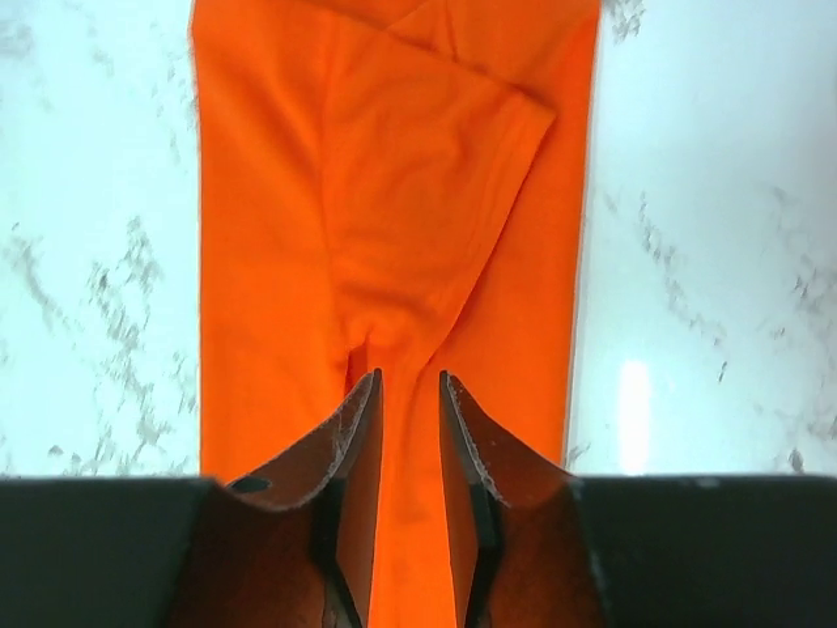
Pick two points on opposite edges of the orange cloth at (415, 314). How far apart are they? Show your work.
True size ≈ 22.5 cm
Opposite edges: (200, 314), (572, 314)
Size in the image = 572 - 200 = 372 px
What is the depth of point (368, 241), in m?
0.277
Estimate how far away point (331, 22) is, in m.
0.277
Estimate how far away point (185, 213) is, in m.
0.329
